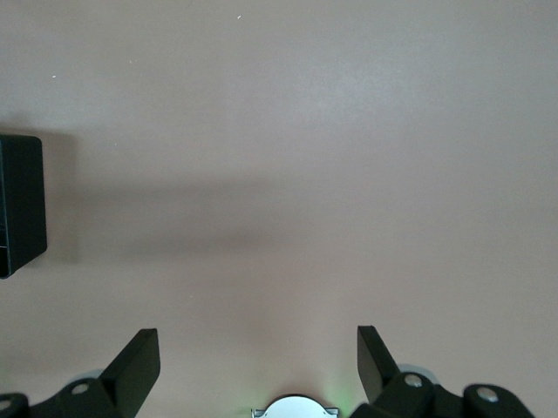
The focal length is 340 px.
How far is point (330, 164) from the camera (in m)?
0.607
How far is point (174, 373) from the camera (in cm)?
72.5
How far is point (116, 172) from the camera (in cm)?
62.2
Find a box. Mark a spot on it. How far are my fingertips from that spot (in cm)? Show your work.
Where the fingertips would meet: at (258, 333), depth: about 16.4 cm
Box: at (18, 205), depth: about 55.7 cm
Ahead = object depth - fingertip depth = 55.7 - 16.4 = 39.3 cm
Right of the fingertips: about -42.7 cm
Down from the fingertips: about -6.9 cm
Distance = sqrt(ahead^2 + right^2 + down^2) = sqrt(39.3^2 + (-42.7)^2 + (-6.9)^2) = 58.4 cm
